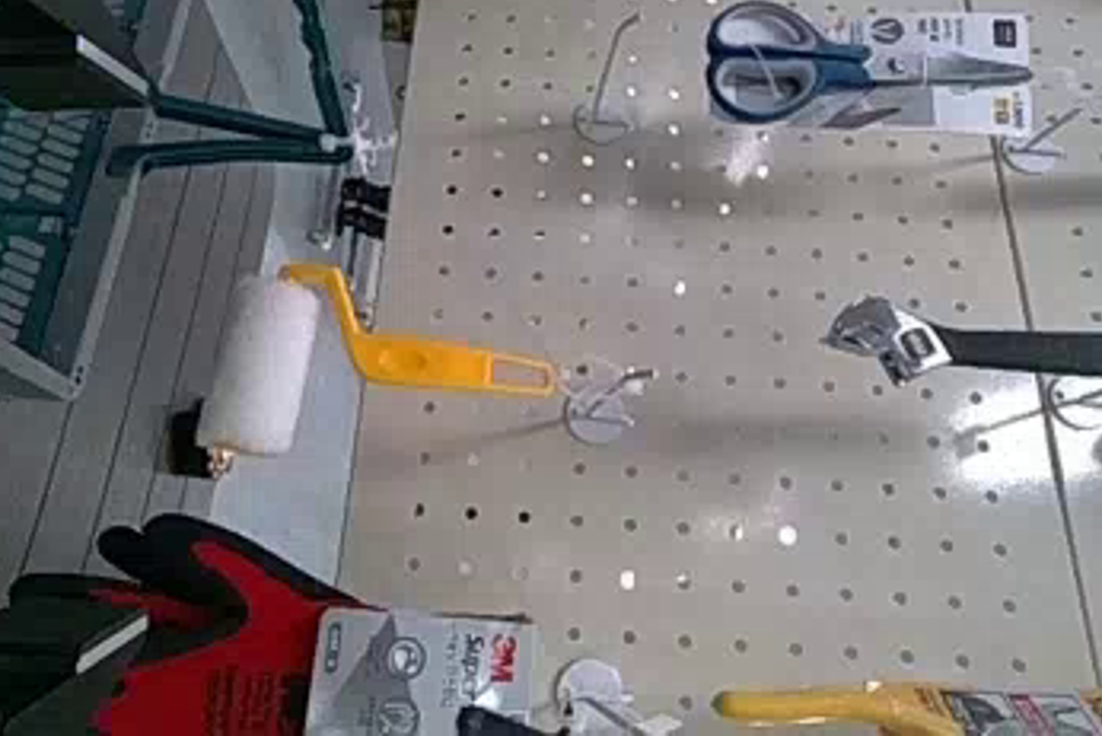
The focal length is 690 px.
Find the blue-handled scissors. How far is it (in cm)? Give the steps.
Position in the image: (778, 65)
Edge pixels: (711, 62), (998, 62)
Span in pixels = 998 - 711 = 287 px
Physical span: about 15.6 cm
Distance from the camera = focal length * physical span / span in pixels = 690 * 15.6 / 287 = 37.5 cm
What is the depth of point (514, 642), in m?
0.271
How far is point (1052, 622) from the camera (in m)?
0.360
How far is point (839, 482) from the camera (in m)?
0.383
